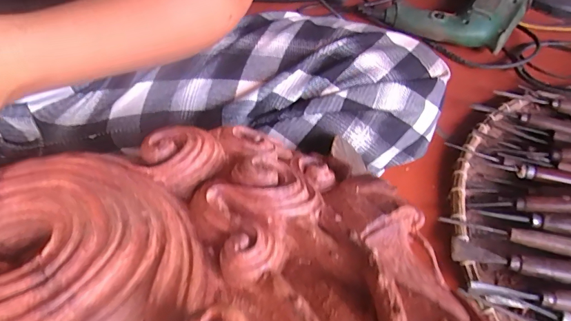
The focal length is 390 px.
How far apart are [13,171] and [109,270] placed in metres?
0.086

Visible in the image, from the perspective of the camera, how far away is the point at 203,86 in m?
0.394

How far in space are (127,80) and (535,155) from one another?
47.0 cm

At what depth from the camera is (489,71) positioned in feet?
1.866

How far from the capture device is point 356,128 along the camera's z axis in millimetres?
386

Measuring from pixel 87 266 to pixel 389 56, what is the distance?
327 millimetres

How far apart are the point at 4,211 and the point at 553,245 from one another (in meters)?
0.458

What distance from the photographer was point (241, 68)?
1.288 feet

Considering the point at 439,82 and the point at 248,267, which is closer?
the point at 248,267

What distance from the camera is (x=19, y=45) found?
0.629ft

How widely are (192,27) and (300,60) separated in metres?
0.121

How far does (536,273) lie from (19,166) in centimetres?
42.6

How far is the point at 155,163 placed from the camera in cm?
22.7

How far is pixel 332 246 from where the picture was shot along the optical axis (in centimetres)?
18.5

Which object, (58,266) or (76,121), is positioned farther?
(76,121)

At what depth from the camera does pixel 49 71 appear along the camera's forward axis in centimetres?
20.9

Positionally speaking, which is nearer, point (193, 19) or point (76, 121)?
point (193, 19)

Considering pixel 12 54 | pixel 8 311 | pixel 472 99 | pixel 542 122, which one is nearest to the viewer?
pixel 8 311

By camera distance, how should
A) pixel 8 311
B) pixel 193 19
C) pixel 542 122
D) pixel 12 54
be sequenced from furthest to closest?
pixel 542 122 → pixel 193 19 → pixel 12 54 → pixel 8 311

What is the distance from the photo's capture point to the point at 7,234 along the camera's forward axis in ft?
0.626

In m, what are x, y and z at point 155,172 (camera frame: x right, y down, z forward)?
(-0.070, 0.007, 0.221)

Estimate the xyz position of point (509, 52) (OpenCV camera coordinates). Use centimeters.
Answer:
(36.7, -17.8, 62.6)

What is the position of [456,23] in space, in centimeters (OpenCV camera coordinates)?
(25.9, -20.7, 58.3)
